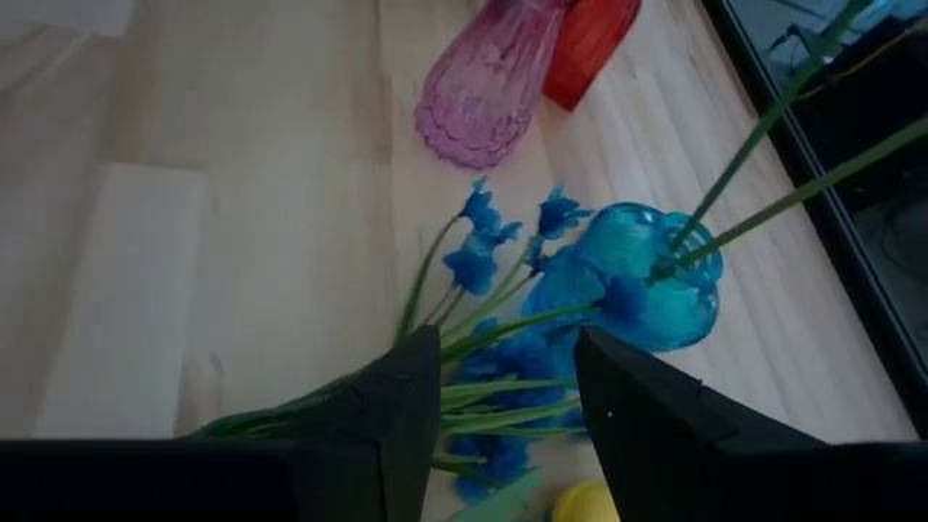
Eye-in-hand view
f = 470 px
Prompt: How much must you move, and which ways, to put your fingers on the pink vase at pixel (x=485, y=81)?
Response: 0.2 centimeters left, 5.9 centimeters up and 17.5 centimeters forward, gripper frame.

Prompt: How much lateral travel brings the tool tip in line with the green stem at pixel (x=906, y=138)?
Response: Approximately 12.7 centimeters right.

Prompt: tcp to the green stem at pixel (x=906, y=138) along the approach axis, how far
Response: I'd say 5.6 centimeters.

Prompt: To center the gripper's aim on the green stem at pixel (x=906, y=138), which vertical direction in the camera picture?
Response: Looks like up.

